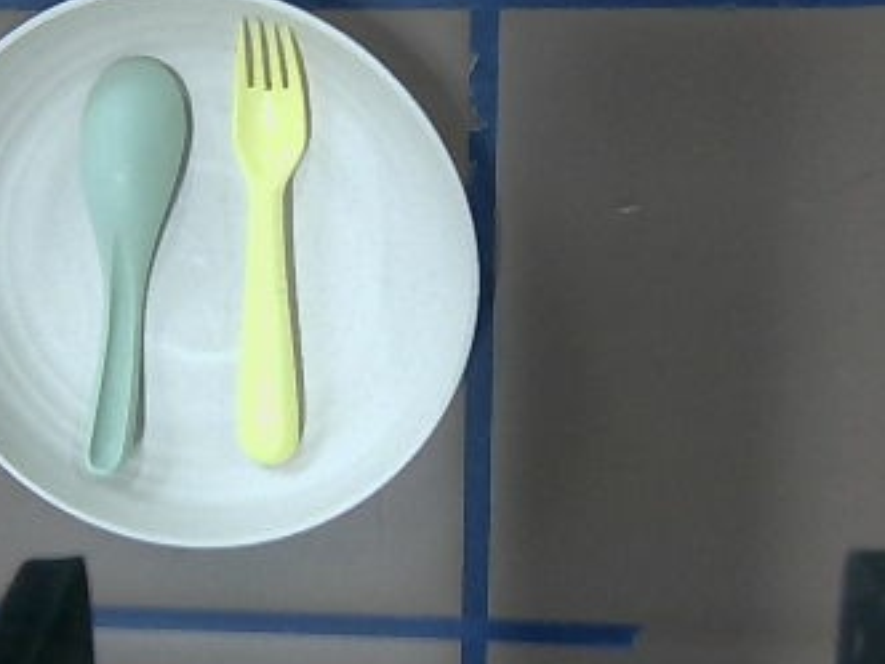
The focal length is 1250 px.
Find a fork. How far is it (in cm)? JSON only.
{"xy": [273, 108], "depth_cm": 42.4}
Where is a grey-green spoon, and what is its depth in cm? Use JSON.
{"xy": [134, 129], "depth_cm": 42.5}
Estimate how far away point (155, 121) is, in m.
0.43
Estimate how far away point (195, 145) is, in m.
0.44
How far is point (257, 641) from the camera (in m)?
0.49
